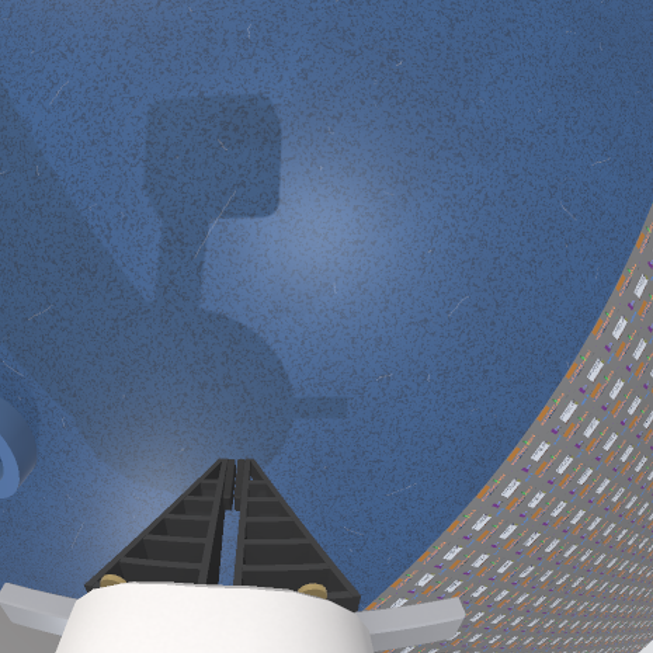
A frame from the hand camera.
whats the distance to the roll of tape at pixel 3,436 from the gripper fingers
(Unit: centimetres) No need to be exact. Answer: 11 cm
How far apart sideways are the gripper tips and the spot at pixel 447,146, and in what direction? (Unit: centimetres) No need to be exact. Answer: Right: 8 cm
Is the spot at pixel 10,138 less than 7.2 cm away from the gripper tips or not? (Y/N) Answer: N
How far left or right, up or down, and forward or back must the fingertips move to reach the spot at pixel 399,566? (Unit: centimetres) No need to be exact. Answer: Right: 8 cm, down: 10 cm and forward: 4 cm
Would you say the end effector should go up or down, in its camera view, to point directly at the spot at pixel 447,146? Answer: Up
